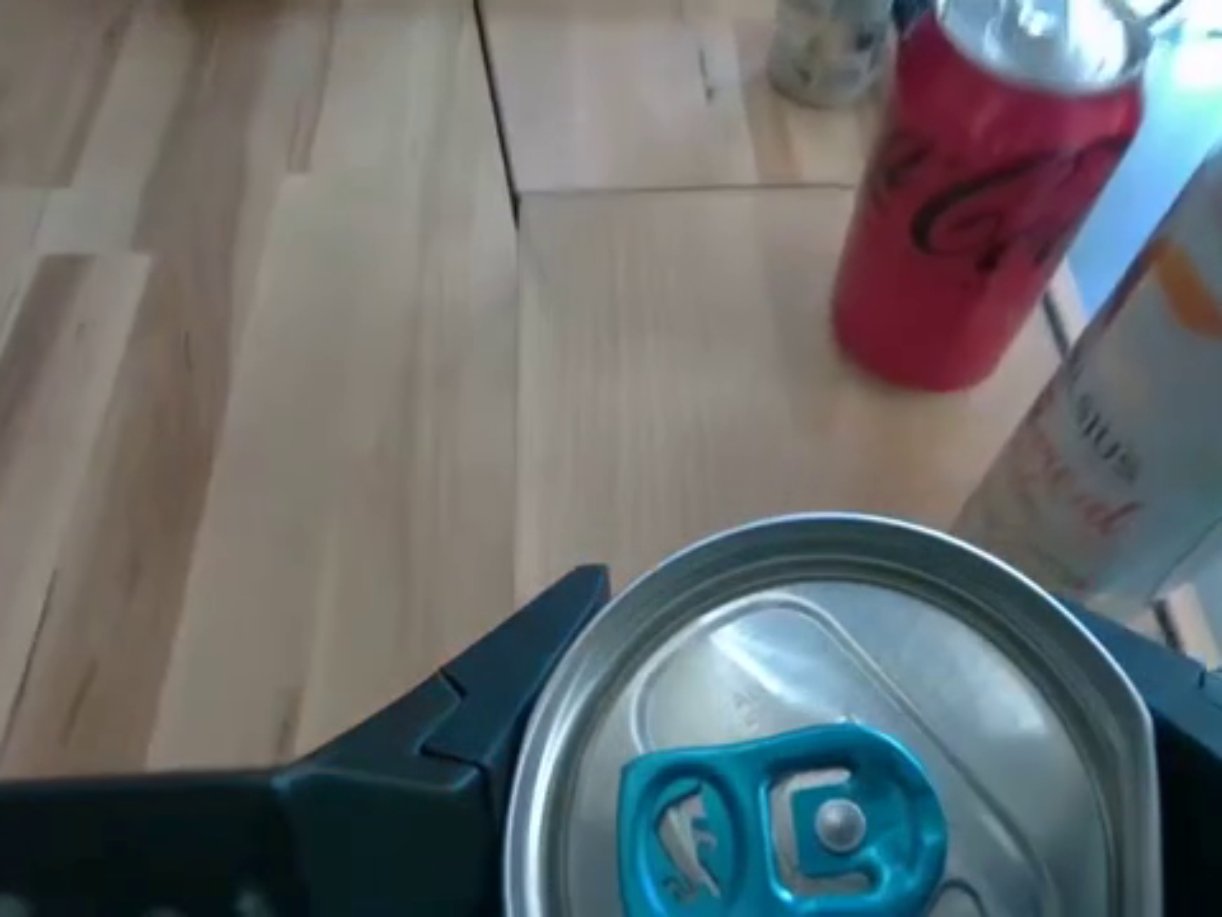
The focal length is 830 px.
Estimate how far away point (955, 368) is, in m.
0.273
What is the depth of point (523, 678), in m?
0.072
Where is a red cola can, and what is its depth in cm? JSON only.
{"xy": [1014, 103], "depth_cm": 19.0}
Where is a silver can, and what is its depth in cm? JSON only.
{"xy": [833, 689], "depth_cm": 6.9}
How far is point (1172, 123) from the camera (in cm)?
44.9
